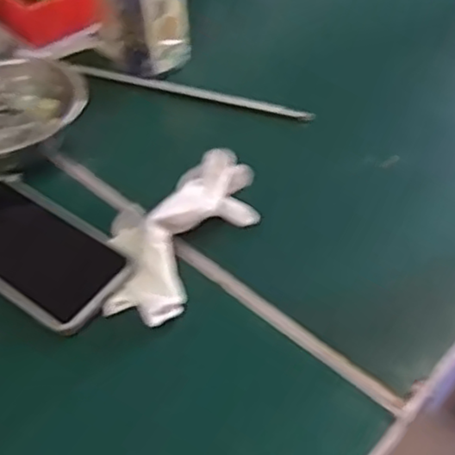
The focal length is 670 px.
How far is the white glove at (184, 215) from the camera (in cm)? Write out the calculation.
Endpoints: (238, 159), (104, 316)
True size: about 15.6 cm
Size in the image = sqrt((238 - 104)^2 + (316 - 159)^2) = 206 px
Depth = focal length * true size / size in the image = 670 * 15.6 / 206 = 50.7 cm
